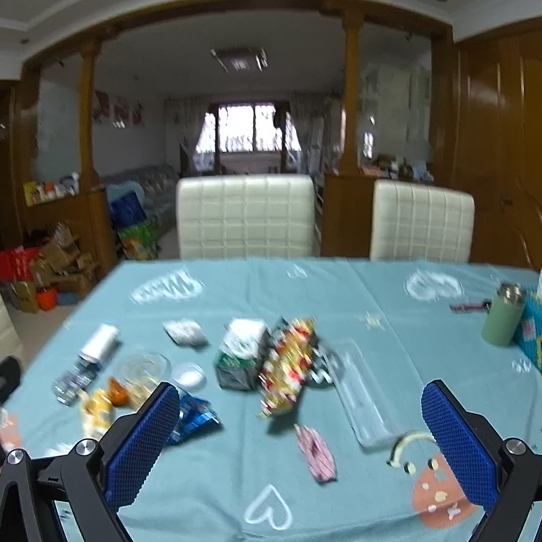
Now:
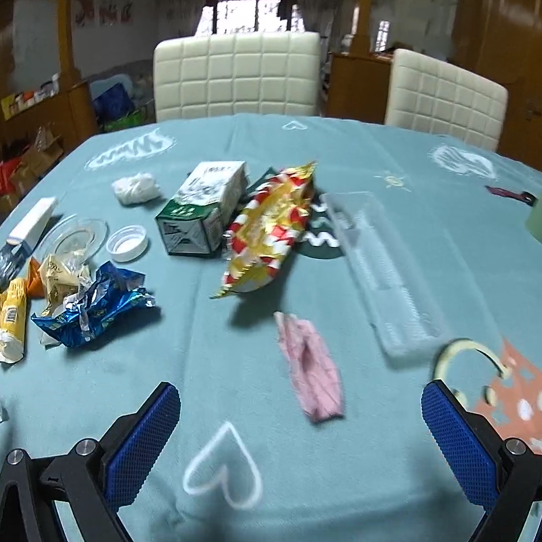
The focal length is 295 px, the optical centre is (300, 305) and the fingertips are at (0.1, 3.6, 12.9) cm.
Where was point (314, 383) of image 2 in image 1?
[319, 462]
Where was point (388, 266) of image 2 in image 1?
[363, 391]
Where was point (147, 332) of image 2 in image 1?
[215, 437]
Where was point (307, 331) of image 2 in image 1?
[314, 434]
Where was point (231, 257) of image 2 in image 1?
[266, 393]
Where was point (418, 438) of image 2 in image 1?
[383, 489]
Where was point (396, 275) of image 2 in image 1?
[368, 396]
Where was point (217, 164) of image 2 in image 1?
[246, 321]
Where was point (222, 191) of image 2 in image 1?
[255, 348]
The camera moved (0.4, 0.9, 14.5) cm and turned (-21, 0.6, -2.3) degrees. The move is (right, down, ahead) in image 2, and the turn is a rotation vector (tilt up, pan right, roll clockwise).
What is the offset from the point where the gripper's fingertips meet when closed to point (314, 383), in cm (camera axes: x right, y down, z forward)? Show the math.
Match in image 1: (319, 462)
Lens distortion: too large to triangulate
Estimated depth ~ 16.2 cm
Right of the camera = (x - centre x) * depth / focal length = (314 - 300) * 16.2 / 295 = 0.8 cm
Down from the camera = (y - centre y) * depth / focal length = (383 - 305) * 16.2 / 295 = 4.3 cm
From the fingertips = (right, down, depth) - fingertips = (0.8, 4.3, 16.2) - (0.1, 3.6, 12.9) = (0.7, 0.7, 3.3) cm
Is that point where the fingertips would close? no
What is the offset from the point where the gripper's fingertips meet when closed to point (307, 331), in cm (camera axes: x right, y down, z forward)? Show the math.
Match in image 1: (314, 434)
Lens distortion: too large to triangulate
Estimated depth ~ 17.9 cm
Right of the camera = (x - centre x) * depth / focal length = (307 - 300) * 17.9 / 295 = 0.4 cm
Down from the camera = (y - centre y) * depth / focal length = (331 - 305) * 17.9 / 295 = 1.6 cm
From the fingertips = (right, down, depth) - fingertips = (0.4, 1.6, 17.9) - (0.1, 3.6, 12.9) = (0.3, -2.0, 5.0) cm
Is that point where the fingertips would close? no
